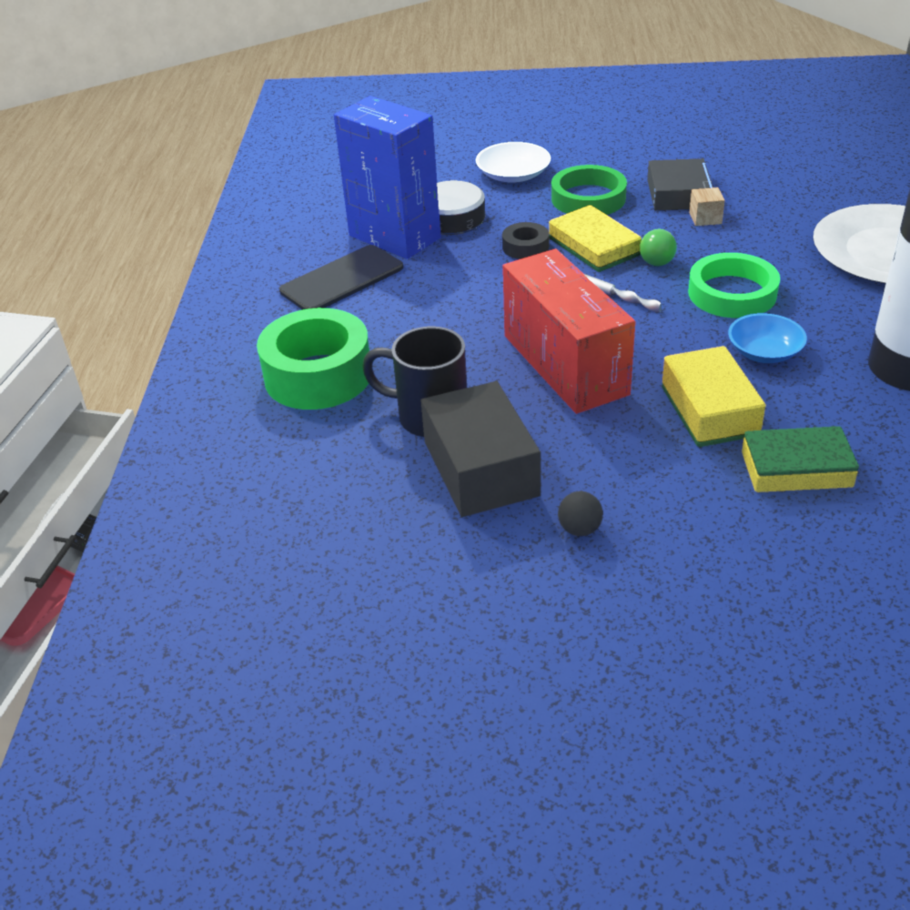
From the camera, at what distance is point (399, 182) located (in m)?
1.277

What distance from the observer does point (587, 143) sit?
5.112 ft

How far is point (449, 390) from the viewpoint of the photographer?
1.057m

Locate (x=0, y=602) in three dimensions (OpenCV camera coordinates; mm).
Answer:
(-717, 233, 1734)

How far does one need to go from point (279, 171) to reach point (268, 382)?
1.701 ft

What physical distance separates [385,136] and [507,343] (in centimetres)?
28.1

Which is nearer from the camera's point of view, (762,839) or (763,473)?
(762,839)

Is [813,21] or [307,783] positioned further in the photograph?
[813,21]

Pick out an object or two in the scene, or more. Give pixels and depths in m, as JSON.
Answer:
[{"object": "ball", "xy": [658, 247], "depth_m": 1.275}, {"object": "box", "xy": [389, 176], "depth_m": 1.284}]

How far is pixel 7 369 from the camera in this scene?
186.0 centimetres

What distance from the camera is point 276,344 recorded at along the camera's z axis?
1143 millimetres

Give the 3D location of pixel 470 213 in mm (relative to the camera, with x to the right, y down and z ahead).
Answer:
(19, -301, 1368)

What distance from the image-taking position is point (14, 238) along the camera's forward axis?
309.4cm

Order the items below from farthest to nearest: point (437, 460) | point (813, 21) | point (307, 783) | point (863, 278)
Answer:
point (813, 21), point (863, 278), point (437, 460), point (307, 783)

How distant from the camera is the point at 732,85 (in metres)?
1.679

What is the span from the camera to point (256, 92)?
378.2 centimetres

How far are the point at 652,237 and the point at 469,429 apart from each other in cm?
41.5

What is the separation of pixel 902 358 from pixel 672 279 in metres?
0.291
